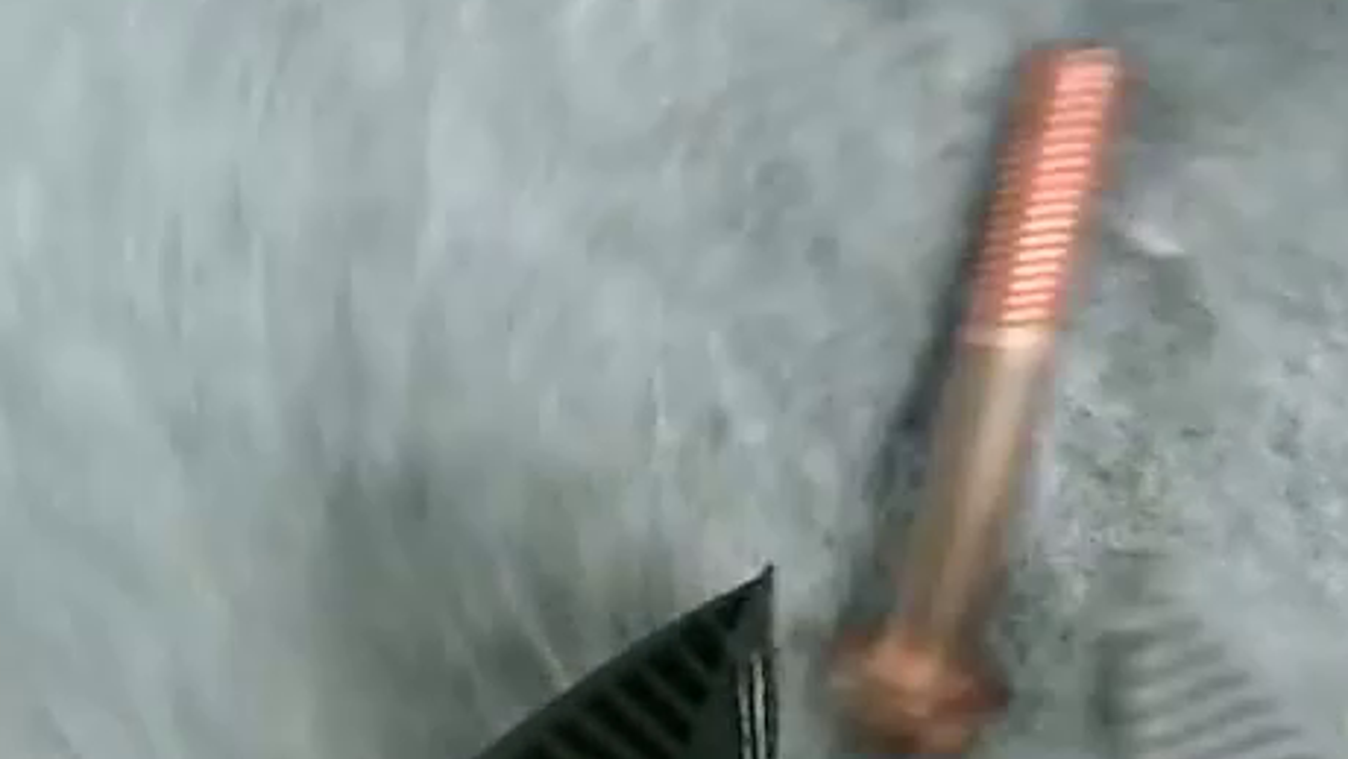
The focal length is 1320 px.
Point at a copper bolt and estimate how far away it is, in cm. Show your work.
Location: (921, 690)
Endpoints: (908, 754), (1049, 47)
Apparent size = √((1049 − 908)² + (754 − 47)²) = 721 px
Real size ≈ 8.1 cm
Distance from the camera = focal length × real size / apparent size = 1320 × 8.1 / 721 = 14.8 cm
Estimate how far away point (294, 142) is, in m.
0.16
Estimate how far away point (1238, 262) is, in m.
0.14
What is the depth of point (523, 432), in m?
0.17
